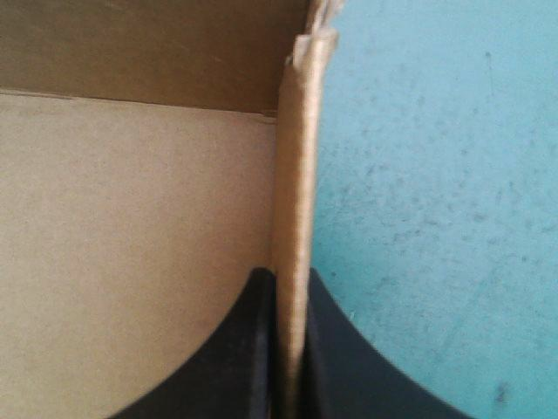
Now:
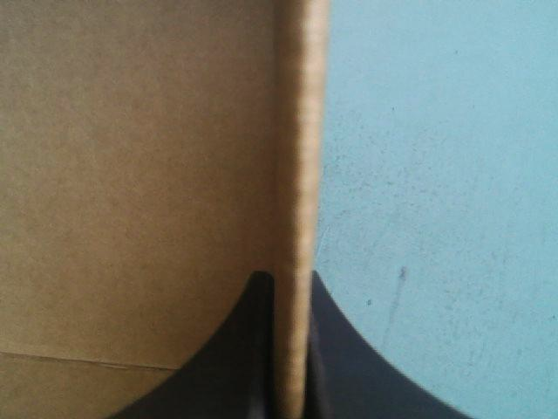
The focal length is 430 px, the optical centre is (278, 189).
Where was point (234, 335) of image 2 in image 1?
on the gripper
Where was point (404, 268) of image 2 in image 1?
[503, 385]
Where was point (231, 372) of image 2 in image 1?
on the gripper
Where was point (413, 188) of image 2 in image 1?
[532, 219]
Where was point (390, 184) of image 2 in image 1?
[481, 215]
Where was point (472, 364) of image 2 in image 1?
out of view
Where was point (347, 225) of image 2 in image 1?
[389, 306]
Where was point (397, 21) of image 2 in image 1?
out of view
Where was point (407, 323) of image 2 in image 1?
out of view
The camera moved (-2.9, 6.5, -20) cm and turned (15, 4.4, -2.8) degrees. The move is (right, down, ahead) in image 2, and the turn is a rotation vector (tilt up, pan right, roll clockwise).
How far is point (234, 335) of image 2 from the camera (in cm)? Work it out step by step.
Same point in image 1: it moves with the camera, so can't triangulate
Depth ≈ 8.5 cm
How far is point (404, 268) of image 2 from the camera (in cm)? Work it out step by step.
Same point in image 1: (503, 385)
Lens distortion: small
Corrected for the turn = (503, 385) rotated by (-15, -4.4, 2.8) degrees = (484, 544)
Disparity in y = 544 − 268 = 276 px
Pixels from centre = 544 − 189 = 355 px
Depth = (focal length × move down − pixels from centre × move ahead) ÷ disparity = (430 × 6.5 − 355 × (-20)) ÷ 276 = (2795 − (-7100)) ÷ 276 = 9895 ÷ 276 = 35.9 cm
